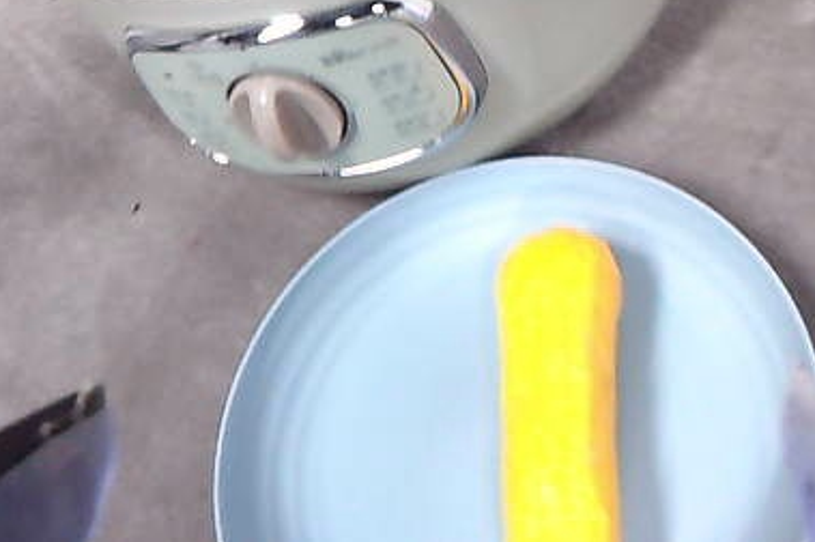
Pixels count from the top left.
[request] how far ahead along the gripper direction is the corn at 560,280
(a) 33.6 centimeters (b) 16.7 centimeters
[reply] b
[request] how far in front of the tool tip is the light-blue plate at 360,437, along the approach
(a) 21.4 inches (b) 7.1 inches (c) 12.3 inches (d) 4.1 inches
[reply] b
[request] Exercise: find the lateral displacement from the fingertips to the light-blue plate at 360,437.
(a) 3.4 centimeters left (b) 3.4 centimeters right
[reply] a
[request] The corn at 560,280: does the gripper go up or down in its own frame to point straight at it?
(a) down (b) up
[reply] a
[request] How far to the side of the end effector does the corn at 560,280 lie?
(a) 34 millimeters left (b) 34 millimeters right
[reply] b
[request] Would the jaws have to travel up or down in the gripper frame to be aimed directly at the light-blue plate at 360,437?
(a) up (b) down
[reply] b
